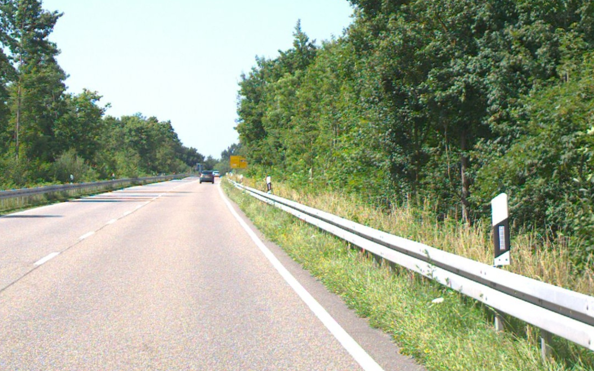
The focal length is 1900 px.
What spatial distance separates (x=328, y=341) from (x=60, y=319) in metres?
3.58

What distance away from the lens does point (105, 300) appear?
22.3 metres

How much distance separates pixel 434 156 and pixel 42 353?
3474 centimetres

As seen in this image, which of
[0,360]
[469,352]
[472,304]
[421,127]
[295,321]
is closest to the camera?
[469,352]

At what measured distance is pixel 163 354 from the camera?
52.0ft

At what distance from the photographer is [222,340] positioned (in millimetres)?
17240

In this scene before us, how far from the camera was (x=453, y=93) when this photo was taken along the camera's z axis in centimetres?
4333

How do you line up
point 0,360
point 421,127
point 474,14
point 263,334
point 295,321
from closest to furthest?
point 0,360 < point 263,334 < point 295,321 < point 474,14 < point 421,127

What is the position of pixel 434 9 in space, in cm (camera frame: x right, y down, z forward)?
(360, -458, 5006)

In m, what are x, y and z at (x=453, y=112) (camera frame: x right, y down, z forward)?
(3.74, -1.73, 45.64)

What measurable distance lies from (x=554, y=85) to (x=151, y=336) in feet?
68.3

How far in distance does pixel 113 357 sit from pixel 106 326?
308cm

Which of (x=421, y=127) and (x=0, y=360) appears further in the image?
(x=421, y=127)

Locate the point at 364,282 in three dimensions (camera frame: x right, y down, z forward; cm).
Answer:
(81, 116, 2282)

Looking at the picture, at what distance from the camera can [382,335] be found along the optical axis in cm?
1776

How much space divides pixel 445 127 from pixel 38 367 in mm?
36632

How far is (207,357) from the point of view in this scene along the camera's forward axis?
1558 centimetres

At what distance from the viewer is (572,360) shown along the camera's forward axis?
1286cm

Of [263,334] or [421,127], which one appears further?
[421,127]

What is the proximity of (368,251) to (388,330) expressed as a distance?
1065 centimetres

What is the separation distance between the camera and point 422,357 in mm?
15496

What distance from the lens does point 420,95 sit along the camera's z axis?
50088mm

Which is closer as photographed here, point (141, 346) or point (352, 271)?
point (141, 346)
